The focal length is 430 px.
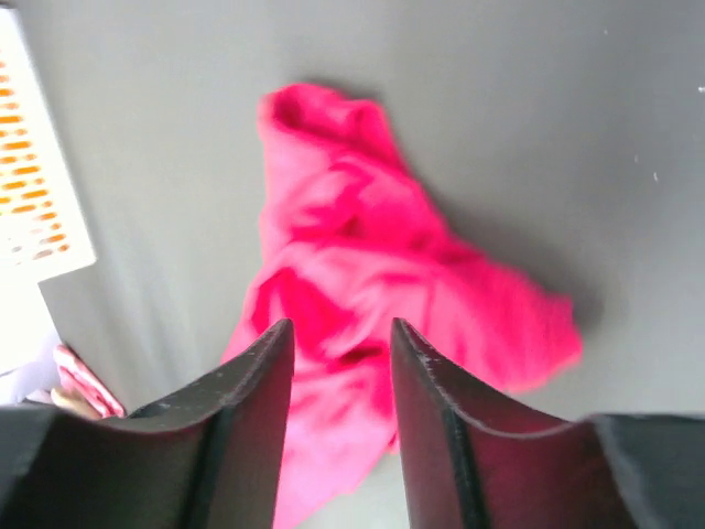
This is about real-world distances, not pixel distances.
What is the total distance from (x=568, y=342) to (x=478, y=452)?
14.6 centimetres

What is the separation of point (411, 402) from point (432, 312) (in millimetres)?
97

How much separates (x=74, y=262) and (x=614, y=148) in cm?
52.1

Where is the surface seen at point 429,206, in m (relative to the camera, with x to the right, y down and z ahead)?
(0.037, -0.030, 0.207)

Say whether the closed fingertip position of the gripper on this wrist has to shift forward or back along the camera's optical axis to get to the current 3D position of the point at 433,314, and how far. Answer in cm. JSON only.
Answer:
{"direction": "forward", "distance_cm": 4.4}

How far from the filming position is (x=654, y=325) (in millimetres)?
170

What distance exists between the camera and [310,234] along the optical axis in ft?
0.748

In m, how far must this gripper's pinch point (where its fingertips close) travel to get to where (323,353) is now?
0.092

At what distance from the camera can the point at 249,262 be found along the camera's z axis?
32.0 cm

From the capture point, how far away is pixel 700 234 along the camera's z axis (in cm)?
15.1

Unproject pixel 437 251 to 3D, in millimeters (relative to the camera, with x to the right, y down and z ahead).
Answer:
(40, -8, 202)

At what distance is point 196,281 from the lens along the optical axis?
377 mm

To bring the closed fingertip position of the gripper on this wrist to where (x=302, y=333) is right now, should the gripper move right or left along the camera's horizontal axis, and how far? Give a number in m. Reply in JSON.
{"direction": "left", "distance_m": 0.024}

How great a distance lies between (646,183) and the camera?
15.6cm

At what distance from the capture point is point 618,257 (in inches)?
6.67

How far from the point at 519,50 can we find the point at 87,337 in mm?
674

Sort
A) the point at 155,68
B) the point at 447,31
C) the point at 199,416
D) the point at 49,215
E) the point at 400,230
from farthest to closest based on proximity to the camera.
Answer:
the point at 49,215 > the point at 155,68 > the point at 400,230 > the point at 447,31 > the point at 199,416

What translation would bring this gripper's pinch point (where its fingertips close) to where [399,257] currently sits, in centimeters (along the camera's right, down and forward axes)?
(2.5, -2.5, 4.7)

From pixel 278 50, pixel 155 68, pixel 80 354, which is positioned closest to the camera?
pixel 278 50

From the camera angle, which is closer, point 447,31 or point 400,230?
point 447,31

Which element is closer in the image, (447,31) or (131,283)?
(447,31)

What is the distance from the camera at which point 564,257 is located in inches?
7.16

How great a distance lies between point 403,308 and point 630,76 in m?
0.124

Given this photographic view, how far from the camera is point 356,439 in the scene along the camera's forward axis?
0.255 meters

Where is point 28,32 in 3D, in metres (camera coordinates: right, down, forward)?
(-0.313, -0.227, 0.412)

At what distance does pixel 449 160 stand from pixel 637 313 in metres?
0.101
